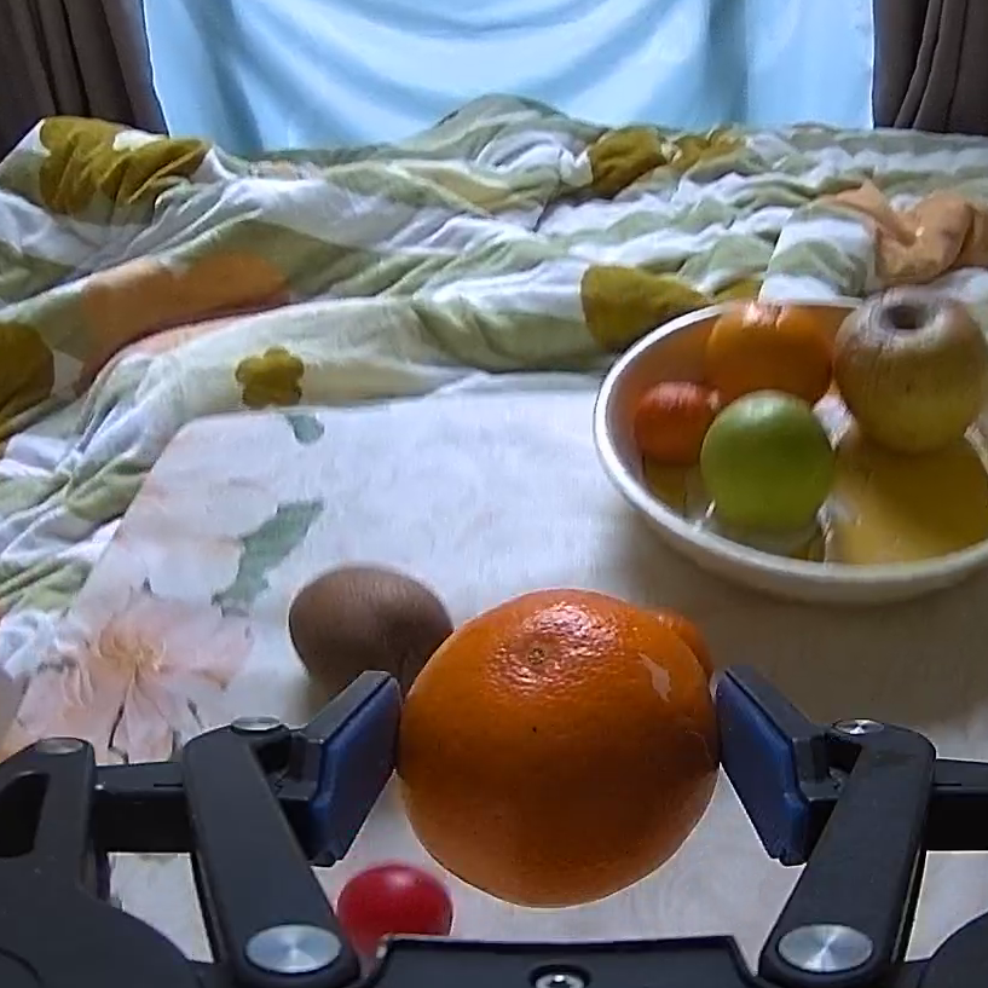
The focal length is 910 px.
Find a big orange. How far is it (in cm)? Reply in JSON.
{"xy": [556, 734], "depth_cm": 12.3}
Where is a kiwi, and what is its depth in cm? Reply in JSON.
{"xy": [354, 619], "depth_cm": 29.0}
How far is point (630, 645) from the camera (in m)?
0.133
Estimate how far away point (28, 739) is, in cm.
29.4
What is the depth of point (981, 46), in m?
1.238
